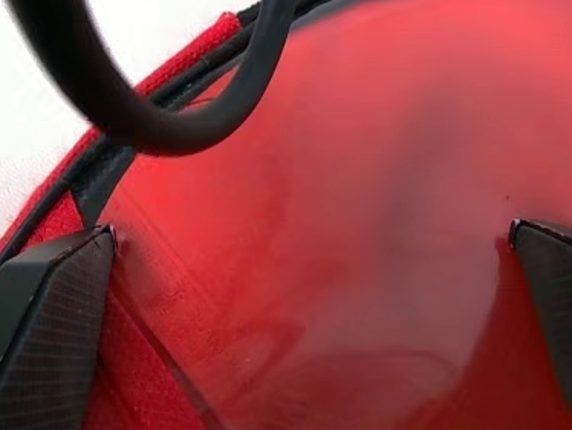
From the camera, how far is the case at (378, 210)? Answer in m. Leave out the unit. 0.10
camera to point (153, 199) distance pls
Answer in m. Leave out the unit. 0.10
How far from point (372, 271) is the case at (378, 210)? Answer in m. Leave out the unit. 0.01
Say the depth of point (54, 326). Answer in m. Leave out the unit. 0.07
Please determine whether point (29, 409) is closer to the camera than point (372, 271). Yep.
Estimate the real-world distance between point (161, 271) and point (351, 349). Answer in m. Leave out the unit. 0.03
